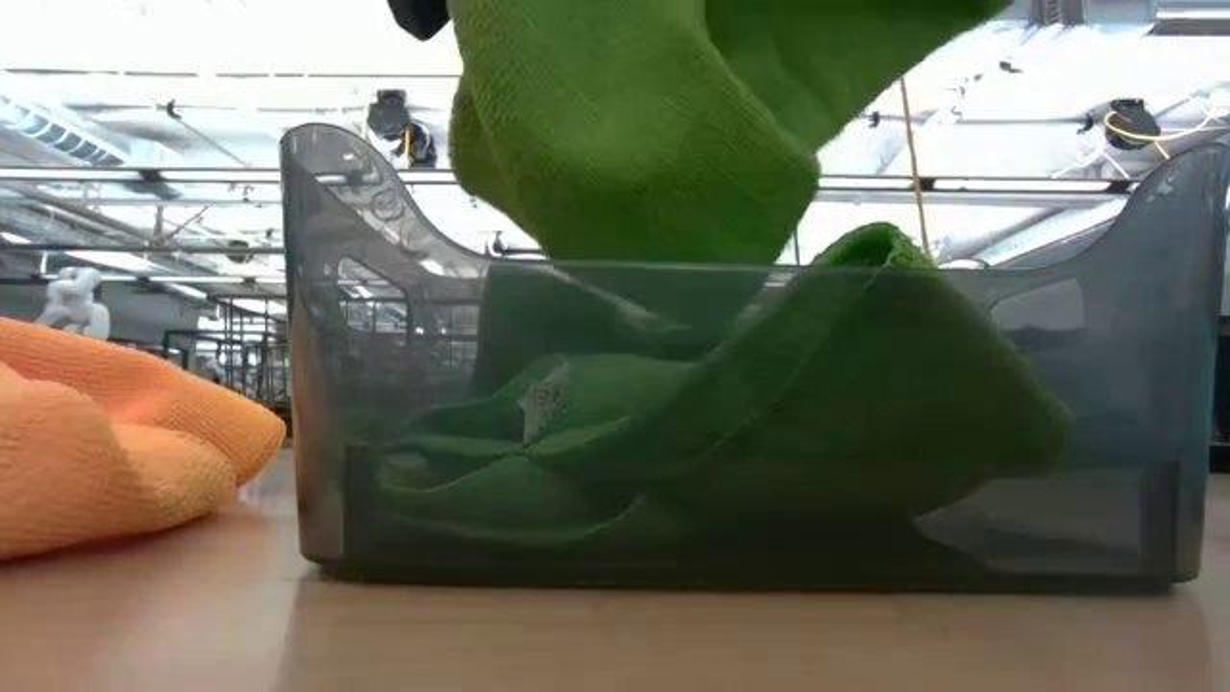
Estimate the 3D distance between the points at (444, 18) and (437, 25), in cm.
0.5
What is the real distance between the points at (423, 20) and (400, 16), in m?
0.010
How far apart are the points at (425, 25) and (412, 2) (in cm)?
1.5
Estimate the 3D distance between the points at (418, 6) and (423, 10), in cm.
0.4
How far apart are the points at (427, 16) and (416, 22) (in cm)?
1.3
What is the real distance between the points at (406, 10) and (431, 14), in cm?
1.7
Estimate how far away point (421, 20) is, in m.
0.260
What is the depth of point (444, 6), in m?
0.270
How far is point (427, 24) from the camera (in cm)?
26.4
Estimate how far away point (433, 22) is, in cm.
26.7
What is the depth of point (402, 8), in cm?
25.4
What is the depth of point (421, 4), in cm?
25.4
